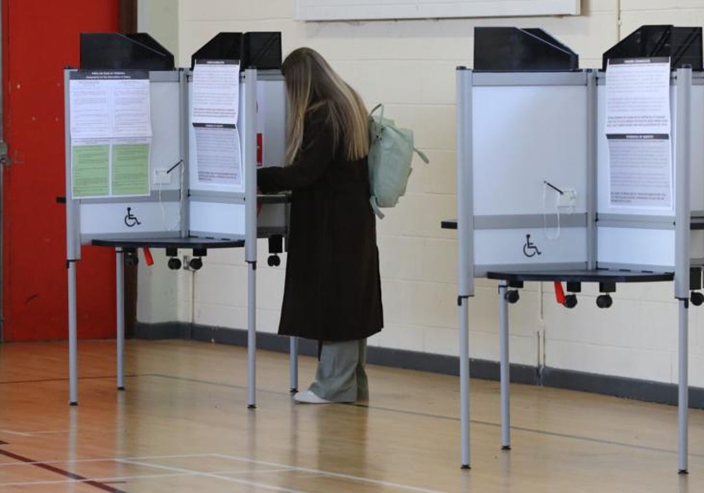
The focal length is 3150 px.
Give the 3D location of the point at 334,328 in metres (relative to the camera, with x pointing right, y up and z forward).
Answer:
(-0.07, -0.33, 12.83)

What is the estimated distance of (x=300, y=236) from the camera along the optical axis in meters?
12.9

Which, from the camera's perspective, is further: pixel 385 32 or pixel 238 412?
pixel 385 32

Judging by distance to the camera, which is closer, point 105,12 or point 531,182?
point 531,182

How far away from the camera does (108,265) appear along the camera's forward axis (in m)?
17.3

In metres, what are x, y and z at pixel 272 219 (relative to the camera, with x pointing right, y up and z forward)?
(-0.34, 0.12, 13.61)

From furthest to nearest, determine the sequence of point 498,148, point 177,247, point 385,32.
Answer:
point 385,32 > point 177,247 > point 498,148

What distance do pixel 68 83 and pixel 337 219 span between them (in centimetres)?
123

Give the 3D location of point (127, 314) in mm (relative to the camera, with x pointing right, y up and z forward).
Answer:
(-1238, -376, 17344)

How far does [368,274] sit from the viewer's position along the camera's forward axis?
42.5ft

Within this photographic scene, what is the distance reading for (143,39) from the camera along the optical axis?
13367 millimetres

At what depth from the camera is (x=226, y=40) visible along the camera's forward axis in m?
13.2

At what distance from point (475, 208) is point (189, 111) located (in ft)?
10.2

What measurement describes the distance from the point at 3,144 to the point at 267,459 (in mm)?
6238

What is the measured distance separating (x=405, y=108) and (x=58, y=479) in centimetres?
541

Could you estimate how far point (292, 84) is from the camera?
12.7 metres

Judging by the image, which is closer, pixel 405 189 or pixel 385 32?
pixel 405 189

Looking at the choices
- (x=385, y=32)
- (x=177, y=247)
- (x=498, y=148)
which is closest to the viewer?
(x=498, y=148)

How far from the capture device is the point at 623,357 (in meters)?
13.7

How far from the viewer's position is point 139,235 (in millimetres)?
13250

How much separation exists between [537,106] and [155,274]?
705 centimetres

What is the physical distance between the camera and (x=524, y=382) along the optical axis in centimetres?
1438

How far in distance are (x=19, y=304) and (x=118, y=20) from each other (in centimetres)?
166
